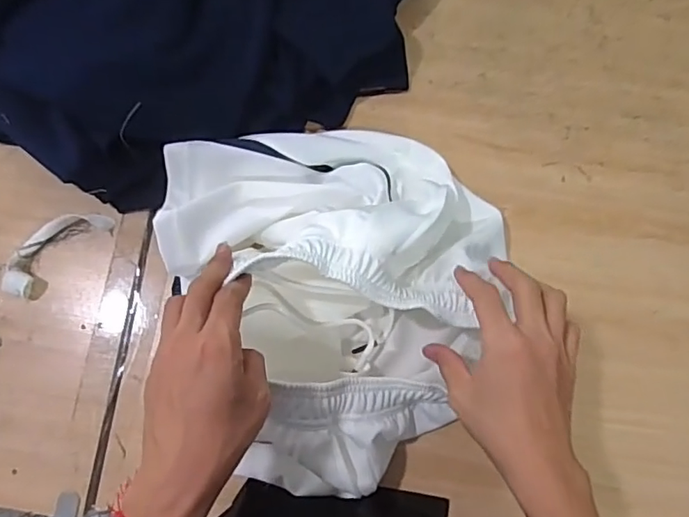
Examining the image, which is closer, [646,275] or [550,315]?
[550,315]

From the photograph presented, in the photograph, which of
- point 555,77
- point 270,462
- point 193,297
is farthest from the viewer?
point 555,77

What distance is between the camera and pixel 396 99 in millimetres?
616

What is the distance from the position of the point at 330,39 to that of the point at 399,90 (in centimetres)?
10.5

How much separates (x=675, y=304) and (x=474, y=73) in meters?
0.33

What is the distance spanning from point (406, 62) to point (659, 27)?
292 millimetres

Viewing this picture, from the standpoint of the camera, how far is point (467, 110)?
62.1 centimetres

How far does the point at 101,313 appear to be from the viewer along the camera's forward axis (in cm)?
55.7

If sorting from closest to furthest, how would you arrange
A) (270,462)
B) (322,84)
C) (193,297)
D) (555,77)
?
(193,297) → (270,462) → (322,84) → (555,77)

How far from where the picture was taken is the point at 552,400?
1.283 ft

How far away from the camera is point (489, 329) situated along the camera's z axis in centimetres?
40.8

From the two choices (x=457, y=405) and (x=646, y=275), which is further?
(x=646, y=275)

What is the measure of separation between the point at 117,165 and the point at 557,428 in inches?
18.18

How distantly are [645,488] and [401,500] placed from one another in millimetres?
241

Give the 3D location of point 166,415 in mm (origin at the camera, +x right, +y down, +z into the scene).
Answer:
(-115, 101, 342)

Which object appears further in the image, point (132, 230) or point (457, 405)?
point (132, 230)

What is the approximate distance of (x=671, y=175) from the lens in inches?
23.88

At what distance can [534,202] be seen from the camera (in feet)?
1.96

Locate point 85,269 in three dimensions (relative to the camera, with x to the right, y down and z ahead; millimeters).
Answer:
(-271, 13, 564)

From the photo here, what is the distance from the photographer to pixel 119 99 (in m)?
0.52

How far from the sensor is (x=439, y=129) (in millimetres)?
610

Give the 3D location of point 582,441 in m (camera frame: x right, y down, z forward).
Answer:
(0.244, 0.188, 0.550)

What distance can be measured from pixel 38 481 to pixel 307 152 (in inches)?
16.88
